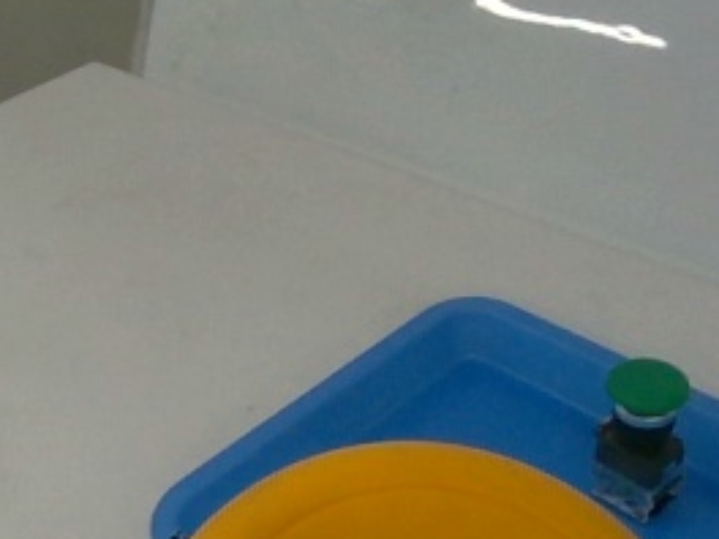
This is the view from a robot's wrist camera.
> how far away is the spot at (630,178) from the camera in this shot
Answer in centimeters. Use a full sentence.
The z-distance from the camera to the spot at (630,178) is 75.4 centimeters.
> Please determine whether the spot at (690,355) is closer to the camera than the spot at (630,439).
no
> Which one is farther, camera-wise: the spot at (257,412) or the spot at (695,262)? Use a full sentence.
Of the two, the spot at (257,412) and the spot at (695,262), the farther is the spot at (695,262).
